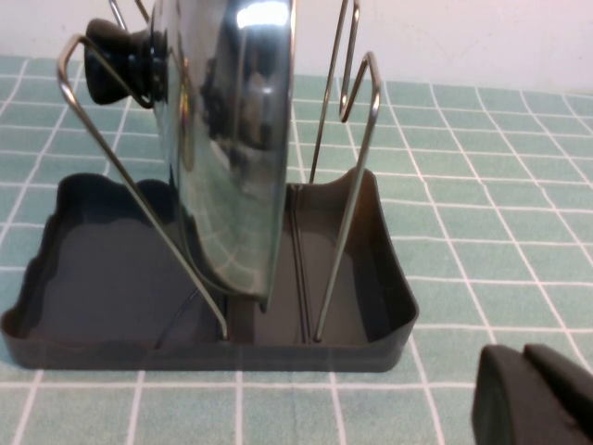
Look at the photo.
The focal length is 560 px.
Prompt: The spot at (453, 129) vs the dark grey rack located at (94, 324): is the first one nearer the camera? Answer yes or no.
Response: No

Prompt: Find the distance between the spot at (391, 395) and the camera. Report lengths in centimeters. Reply in plain English.
Response: It's about 30.8 cm away.

Prompt: Which of the shiny steel pot lid located at (227, 149) or the black knob located at (116, 60) is the shorter distance from the camera? Reply in plain English.
Response: That would be the shiny steel pot lid.

Prompt: Can you estimate how far the dark grey rack located at (94, 324) is from the black knob located at (116, 60)? Report lengths in centimeters. Reply in plain English.
Response: About 14.8 cm.

Prompt: From the camera, how far is the spot at (378, 395)? Report lengths in centimeters. Reply in plain English.
Response: The camera is 30.6 cm from the spot at (378, 395).

Prompt: What's the spatial distance between the spot at (401, 394) and the shiny steel pot lid located at (227, 149)? Report lengths in centimeters. Reply in plain English.
Response: Best guess: 19.0 cm.

Prompt: Find the distance between the spot at (77, 396) and the camera. Report lengths in centimeters. Reply in plain English.
Response: 28.0 cm, roughly.

Prompt: Depth to the spot at (574, 77), please. Report lengths in centimeters. Reply in plain English.
Response: About 64.7 cm from the camera.

